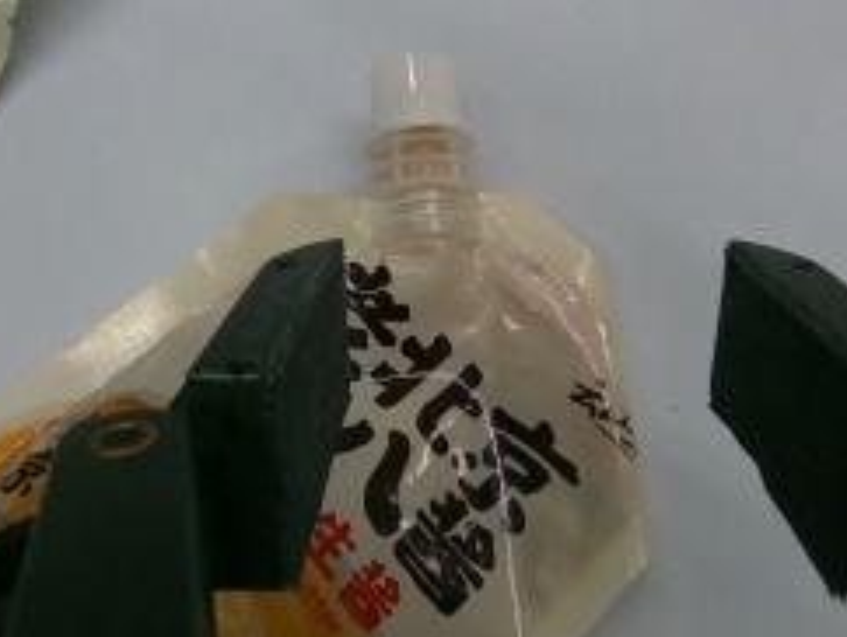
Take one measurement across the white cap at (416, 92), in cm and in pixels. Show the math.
True span ≈ 1.8 cm
Opposite edges: (371, 96), (452, 89)
Span in pixels = √((452 - 371)² + (96 - 89)²) = 81 px
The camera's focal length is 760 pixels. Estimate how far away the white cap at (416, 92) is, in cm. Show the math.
Depth = focal length × true span / span in pixels = 760 × 1.8 / 81 = 16.9 cm
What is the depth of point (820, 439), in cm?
7.7
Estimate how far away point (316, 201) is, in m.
0.157
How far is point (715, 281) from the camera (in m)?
0.160
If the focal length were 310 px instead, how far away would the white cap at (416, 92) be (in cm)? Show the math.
Depth = focal length × true span / span in pixels = 310 × 1.8 / 81 = 6.9 cm
